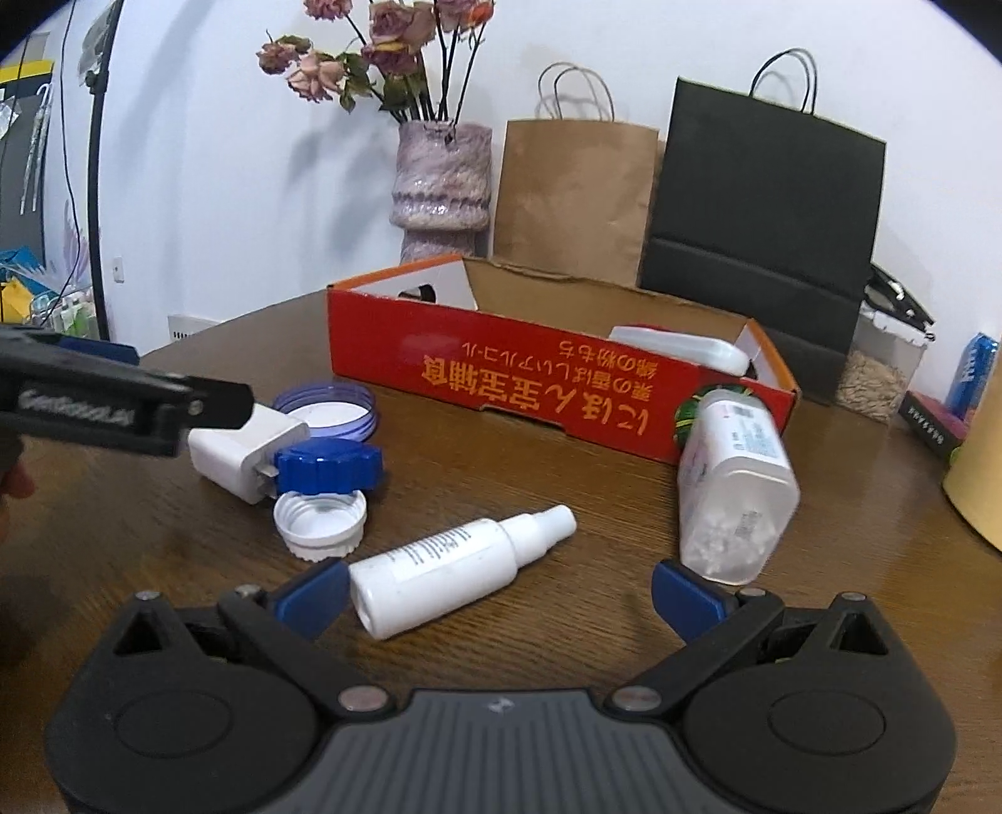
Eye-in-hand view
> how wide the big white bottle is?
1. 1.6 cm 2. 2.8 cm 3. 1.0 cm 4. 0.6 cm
2. 2.8 cm
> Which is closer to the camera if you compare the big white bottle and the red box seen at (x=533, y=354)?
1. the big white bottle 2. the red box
1. the big white bottle
